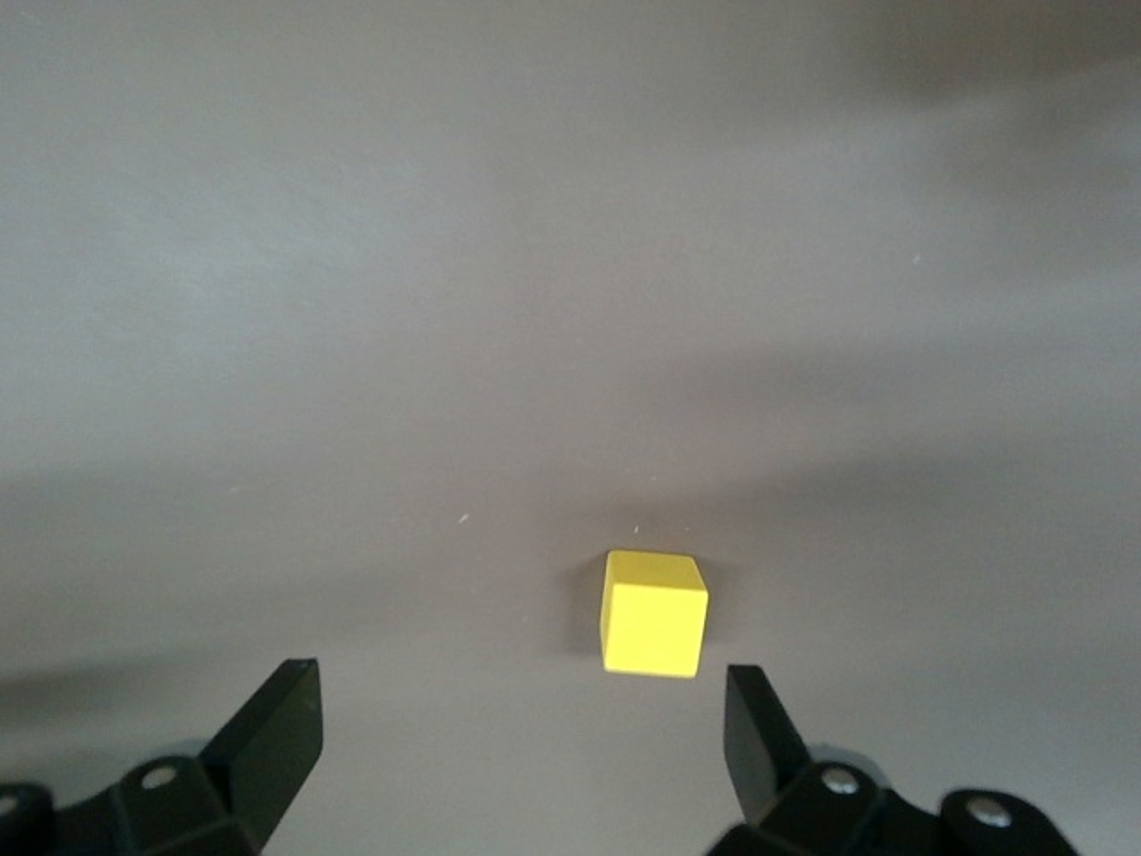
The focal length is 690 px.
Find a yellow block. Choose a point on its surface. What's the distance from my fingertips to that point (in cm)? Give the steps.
Where the fingertips would meet: at (529, 682), depth ≈ 16.4 cm
Yellow block: at (653, 612), depth ≈ 35.6 cm
Forward = object depth - fingertip depth = 35.6 - 16.4 = 19.2 cm
Right of the fingertips ≈ 5.1 cm
Down from the fingertips ≈ 3.4 cm
Total distance = √(forward² + right² + down²) = √(19.2² + 5.1² + 3.4²) = 20.2 cm
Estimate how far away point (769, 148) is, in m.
0.354
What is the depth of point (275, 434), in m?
0.383
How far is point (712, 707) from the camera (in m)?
0.418
